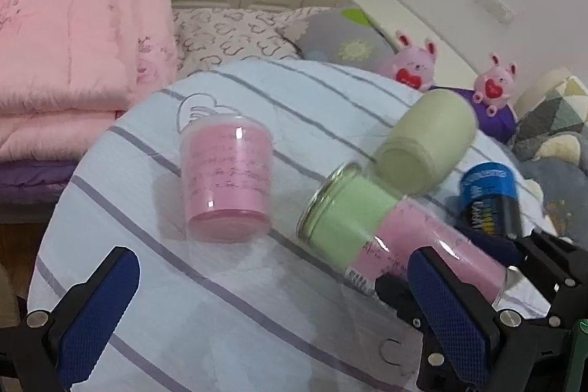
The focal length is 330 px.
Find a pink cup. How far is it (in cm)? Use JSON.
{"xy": [228, 189], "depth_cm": 19.2}
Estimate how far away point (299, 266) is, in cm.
22.0
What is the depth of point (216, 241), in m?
0.215
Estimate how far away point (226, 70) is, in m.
0.349
